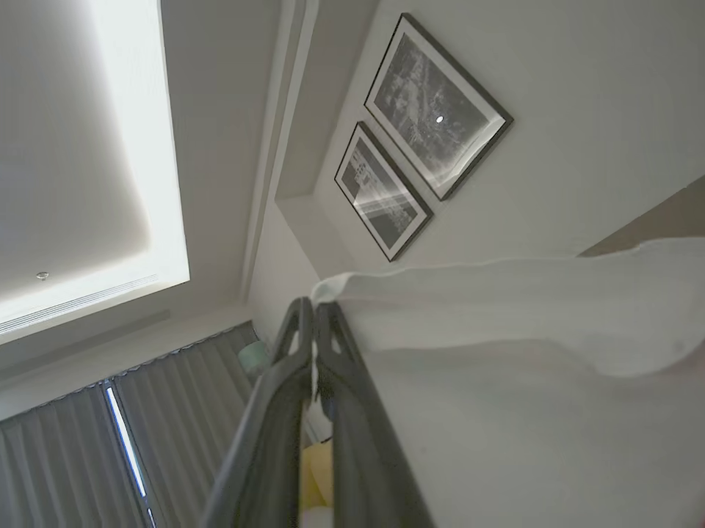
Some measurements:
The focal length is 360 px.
1. camera to pixel (569, 53) distance pls
Approx. 3.5ft.
2. What's the camera's distance to pixel (514, 64)?
Approx. 3.9ft.
3. distance from camera to pixel (155, 240)?
Approx. 8.2ft.
